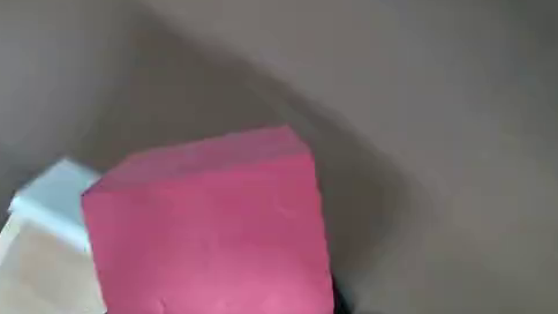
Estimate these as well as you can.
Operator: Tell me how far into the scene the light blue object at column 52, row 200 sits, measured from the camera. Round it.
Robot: 0.25 m
